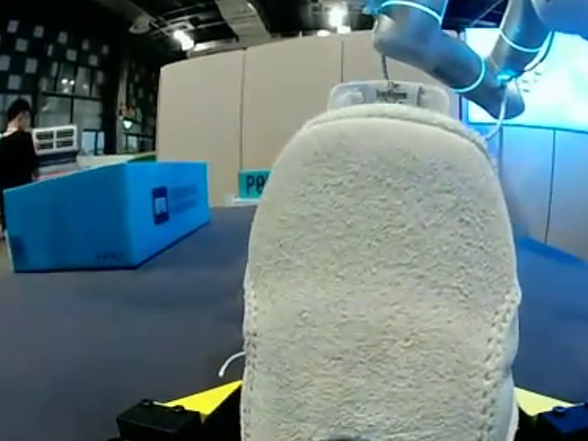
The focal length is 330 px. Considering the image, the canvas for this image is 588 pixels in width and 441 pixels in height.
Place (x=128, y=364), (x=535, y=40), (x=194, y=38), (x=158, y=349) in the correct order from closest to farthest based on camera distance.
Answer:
(x=128, y=364) < (x=158, y=349) < (x=535, y=40) < (x=194, y=38)

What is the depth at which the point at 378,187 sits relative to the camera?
59 mm

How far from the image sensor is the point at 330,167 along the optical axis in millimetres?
63

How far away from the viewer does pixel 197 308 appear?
11.24 inches

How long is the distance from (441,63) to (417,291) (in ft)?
1.847

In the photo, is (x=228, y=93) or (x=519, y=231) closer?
(x=519, y=231)

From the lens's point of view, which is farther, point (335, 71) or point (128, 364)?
point (335, 71)

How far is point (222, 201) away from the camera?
8.435ft

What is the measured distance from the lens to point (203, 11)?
5029mm

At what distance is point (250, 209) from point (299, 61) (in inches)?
68.50

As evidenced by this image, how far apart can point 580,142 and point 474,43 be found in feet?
3.701

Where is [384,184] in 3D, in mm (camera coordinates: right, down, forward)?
(16, -7, 59)

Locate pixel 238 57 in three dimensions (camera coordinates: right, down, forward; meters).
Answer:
(-0.497, -1.285, 2.392)

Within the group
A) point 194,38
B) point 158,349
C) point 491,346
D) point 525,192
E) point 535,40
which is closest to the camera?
point 491,346

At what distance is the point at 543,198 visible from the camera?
6.349 ft

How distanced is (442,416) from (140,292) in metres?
0.344

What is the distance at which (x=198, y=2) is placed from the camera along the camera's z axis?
4.769 metres

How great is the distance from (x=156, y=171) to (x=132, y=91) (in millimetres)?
6266

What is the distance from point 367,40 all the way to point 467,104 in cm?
85.9

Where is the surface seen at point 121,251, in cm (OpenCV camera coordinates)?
(-24.2, 3.5, 41.7)

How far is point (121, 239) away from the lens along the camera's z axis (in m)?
0.415

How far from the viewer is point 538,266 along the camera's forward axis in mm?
337

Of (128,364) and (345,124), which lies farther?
(128,364)
